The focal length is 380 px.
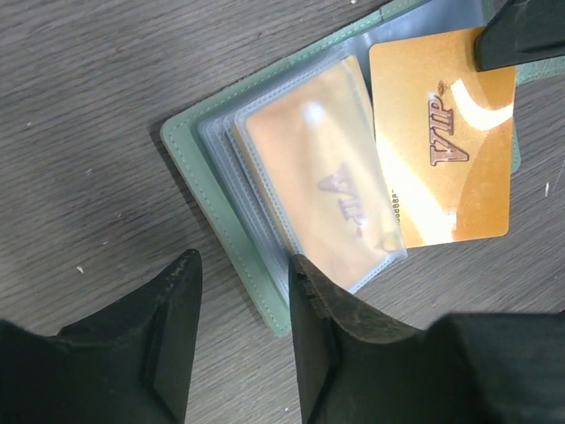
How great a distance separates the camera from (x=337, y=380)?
0.066 m

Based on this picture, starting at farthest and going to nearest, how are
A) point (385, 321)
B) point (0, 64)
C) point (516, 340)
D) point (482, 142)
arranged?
point (482, 142)
point (0, 64)
point (385, 321)
point (516, 340)

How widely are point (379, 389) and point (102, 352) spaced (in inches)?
1.48

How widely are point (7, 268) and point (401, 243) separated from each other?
0.156m

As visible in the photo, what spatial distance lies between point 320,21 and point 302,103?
0.039 meters

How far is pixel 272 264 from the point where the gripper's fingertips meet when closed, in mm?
16

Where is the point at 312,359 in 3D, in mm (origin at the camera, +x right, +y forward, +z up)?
(7, 87, -33)

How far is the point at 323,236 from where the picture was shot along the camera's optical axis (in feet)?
0.513

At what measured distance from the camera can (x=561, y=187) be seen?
0.240m

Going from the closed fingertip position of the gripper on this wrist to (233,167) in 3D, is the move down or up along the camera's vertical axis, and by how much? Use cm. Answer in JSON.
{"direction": "up", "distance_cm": 3.5}

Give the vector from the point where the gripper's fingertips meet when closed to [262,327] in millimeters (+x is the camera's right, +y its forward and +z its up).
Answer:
(6, 27, -34)

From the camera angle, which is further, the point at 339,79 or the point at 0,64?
the point at 339,79

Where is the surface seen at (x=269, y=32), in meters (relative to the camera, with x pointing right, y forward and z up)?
(-0.005, 0.144, 0.068)

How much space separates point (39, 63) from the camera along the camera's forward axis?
0.115m

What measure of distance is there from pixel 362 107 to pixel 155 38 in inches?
3.18

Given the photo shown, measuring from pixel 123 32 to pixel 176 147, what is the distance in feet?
0.137

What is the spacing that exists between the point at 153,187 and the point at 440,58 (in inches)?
4.74

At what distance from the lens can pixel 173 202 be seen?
144 millimetres

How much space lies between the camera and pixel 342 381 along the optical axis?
0.063 m

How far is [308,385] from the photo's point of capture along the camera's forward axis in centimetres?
9.6

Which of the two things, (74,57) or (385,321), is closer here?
(385,321)

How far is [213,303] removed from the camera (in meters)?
0.162

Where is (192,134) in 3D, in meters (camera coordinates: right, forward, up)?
(-0.033, 0.135, 0.028)

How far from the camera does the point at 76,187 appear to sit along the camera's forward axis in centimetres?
12.8

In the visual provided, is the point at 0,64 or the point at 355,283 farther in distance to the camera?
the point at 355,283

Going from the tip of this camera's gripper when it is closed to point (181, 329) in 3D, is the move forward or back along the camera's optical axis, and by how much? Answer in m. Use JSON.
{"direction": "back", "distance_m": 0.049}

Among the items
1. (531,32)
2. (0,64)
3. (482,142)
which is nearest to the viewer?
(0,64)
